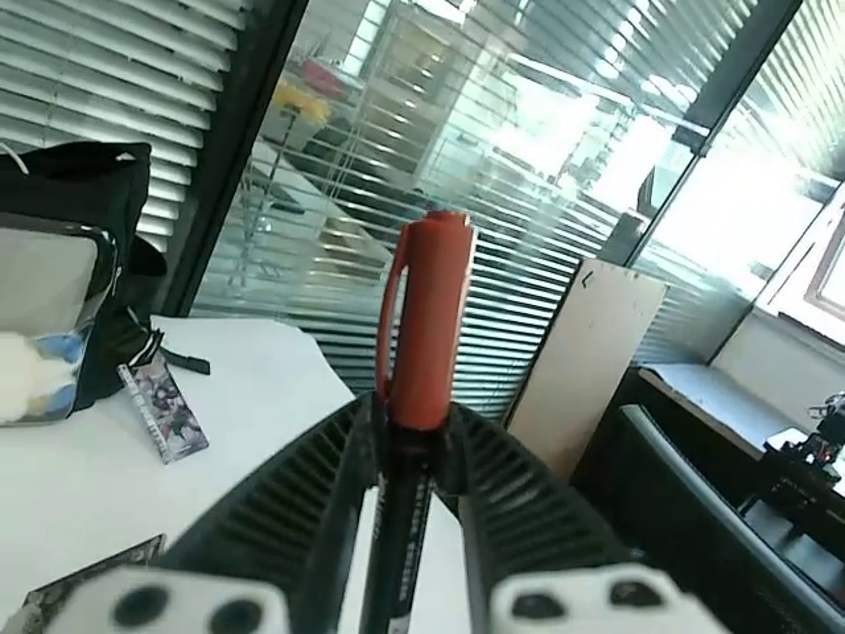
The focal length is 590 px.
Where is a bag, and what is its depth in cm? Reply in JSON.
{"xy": [83, 291], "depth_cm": 46.2}
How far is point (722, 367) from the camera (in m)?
1.913
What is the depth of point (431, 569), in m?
0.553
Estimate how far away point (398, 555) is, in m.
0.129
